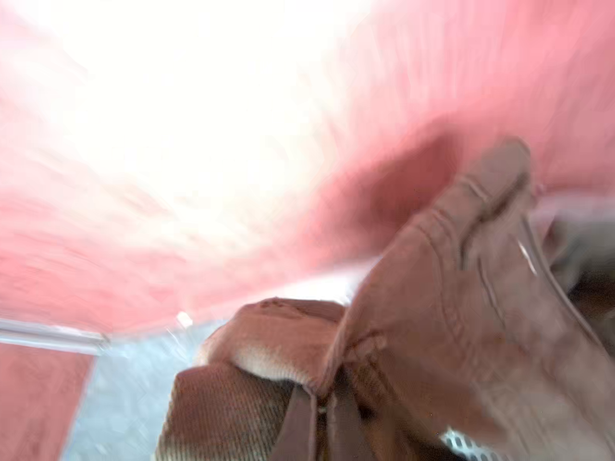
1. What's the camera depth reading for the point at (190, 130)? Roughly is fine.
The depth of the point at (190, 130) is 202mm.
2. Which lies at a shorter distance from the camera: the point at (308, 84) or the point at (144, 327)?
Checking the point at (308, 84) against the point at (144, 327), the one with less depth is the point at (308, 84).
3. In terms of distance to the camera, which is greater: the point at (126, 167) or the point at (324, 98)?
Measured from the camera, the farther of the point at (126, 167) and the point at (324, 98) is the point at (126, 167).
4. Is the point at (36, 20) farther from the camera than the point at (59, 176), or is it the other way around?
Between the point at (36, 20) and the point at (59, 176), the more distant from the lens is the point at (59, 176).
